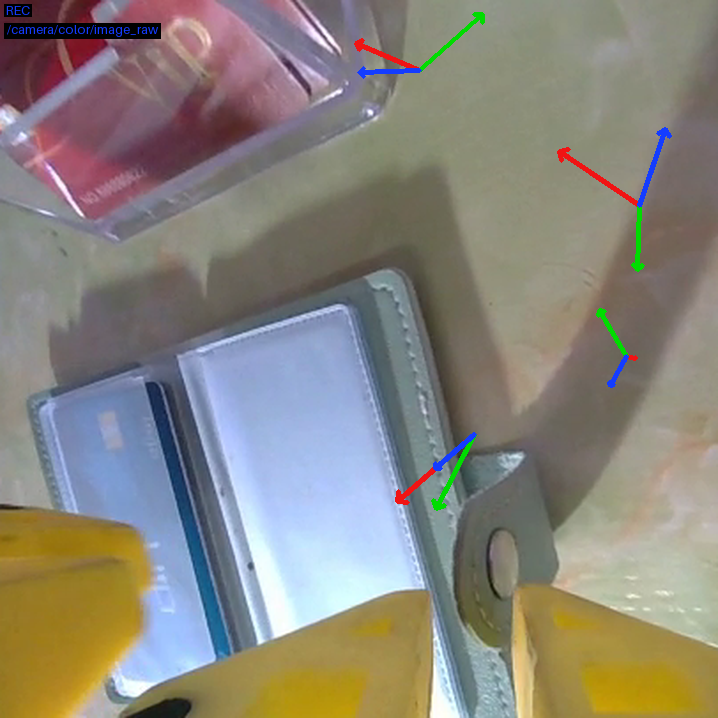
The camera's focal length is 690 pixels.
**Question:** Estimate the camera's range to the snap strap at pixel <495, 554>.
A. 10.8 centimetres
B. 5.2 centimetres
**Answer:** A.

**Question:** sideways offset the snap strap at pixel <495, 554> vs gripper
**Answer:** 0.4 centimetres to the right

